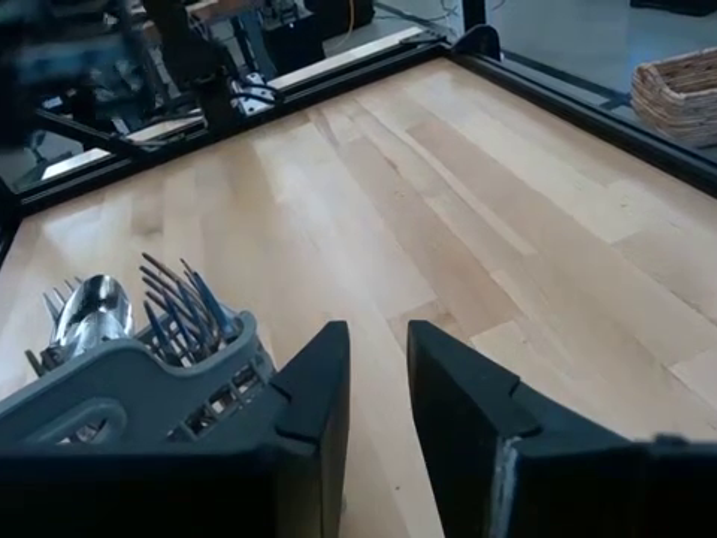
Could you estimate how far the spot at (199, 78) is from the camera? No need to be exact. 70 cm
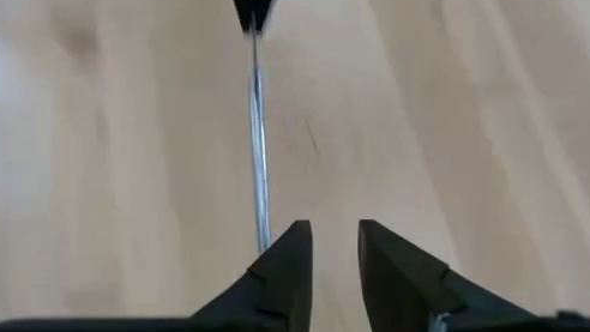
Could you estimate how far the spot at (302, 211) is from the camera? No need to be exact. 27 cm
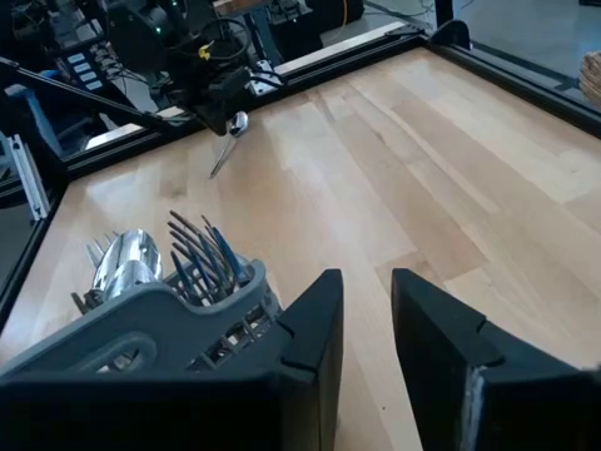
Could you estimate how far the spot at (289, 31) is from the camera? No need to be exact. 243 cm
